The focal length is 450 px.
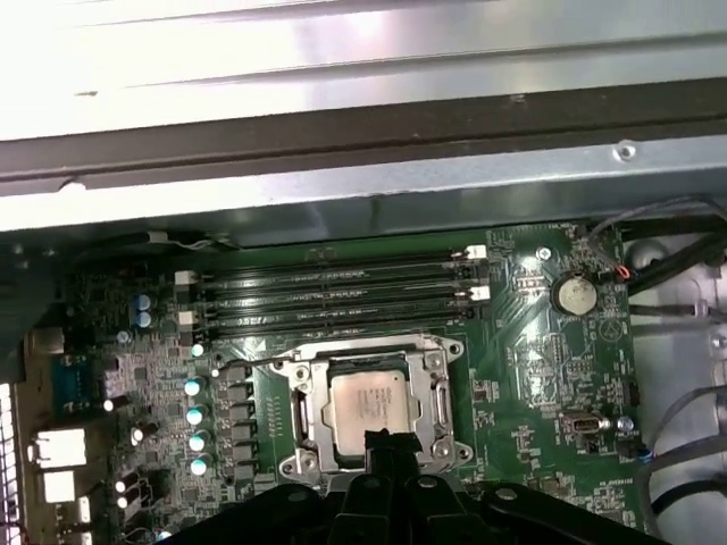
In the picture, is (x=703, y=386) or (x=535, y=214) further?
(x=703, y=386)

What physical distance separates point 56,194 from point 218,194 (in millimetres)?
34

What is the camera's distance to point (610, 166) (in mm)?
93

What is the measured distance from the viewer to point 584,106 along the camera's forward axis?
9.2 centimetres

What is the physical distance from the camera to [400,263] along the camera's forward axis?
0.784 ft

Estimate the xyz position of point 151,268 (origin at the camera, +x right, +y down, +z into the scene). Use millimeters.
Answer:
(-115, -6, 242)

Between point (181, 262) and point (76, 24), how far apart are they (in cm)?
16.5

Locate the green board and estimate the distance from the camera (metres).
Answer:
[533,351], 0.240 metres

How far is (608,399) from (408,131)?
0.214 meters

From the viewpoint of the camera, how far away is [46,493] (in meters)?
0.211

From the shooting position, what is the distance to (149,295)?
0.772 feet

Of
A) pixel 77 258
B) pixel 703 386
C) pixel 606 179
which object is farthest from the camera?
pixel 703 386

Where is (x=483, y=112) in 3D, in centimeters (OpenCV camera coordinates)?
(2.5, -3.4, 9.2)

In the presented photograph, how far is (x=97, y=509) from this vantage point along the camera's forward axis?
0.229 meters

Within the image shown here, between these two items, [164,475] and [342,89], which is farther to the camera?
[342,89]

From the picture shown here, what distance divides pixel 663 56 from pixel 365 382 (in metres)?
0.258

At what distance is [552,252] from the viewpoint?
0.241m

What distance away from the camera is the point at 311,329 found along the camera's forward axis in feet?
0.780
